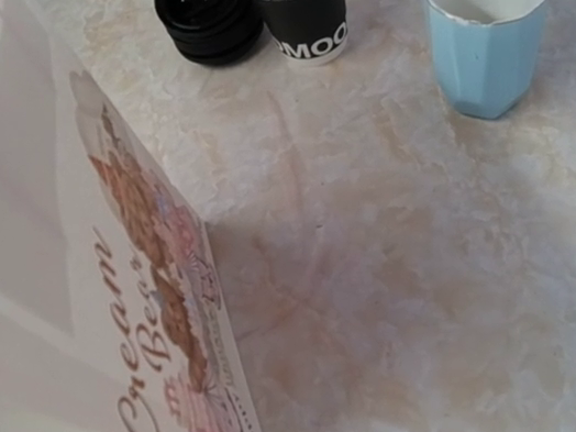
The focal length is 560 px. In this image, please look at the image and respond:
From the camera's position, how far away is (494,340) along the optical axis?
0.337 m

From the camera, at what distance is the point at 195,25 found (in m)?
0.475

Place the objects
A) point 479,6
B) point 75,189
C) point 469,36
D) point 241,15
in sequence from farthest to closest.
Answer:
point 241,15 > point 479,6 > point 469,36 > point 75,189

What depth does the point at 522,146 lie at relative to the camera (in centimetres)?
39.7

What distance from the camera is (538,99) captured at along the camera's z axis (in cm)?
41.4

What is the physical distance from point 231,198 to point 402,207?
0.443ft

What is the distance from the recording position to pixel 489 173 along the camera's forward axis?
39.4cm

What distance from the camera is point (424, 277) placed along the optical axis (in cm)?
37.0

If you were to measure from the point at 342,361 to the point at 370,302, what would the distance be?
44mm

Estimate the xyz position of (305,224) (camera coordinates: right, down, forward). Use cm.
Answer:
(1.3, 0.6, 41.4)

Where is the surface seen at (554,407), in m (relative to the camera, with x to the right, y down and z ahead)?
(0.159, 0.115, 0.307)

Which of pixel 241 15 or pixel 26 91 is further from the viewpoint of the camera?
pixel 241 15

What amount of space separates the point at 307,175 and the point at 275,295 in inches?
3.93

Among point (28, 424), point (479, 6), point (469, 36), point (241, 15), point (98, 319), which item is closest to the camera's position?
point (28, 424)

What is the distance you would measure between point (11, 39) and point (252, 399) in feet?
0.863

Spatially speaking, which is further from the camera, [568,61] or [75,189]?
[568,61]

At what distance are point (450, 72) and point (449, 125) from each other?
55 mm

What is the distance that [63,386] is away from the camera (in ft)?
0.458

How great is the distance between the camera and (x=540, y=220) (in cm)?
36.6

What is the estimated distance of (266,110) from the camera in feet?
1.572

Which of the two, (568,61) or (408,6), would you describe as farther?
(408,6)

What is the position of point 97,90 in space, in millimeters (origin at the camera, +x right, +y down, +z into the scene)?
(-103, -67, 291)

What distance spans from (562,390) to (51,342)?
0.959ft
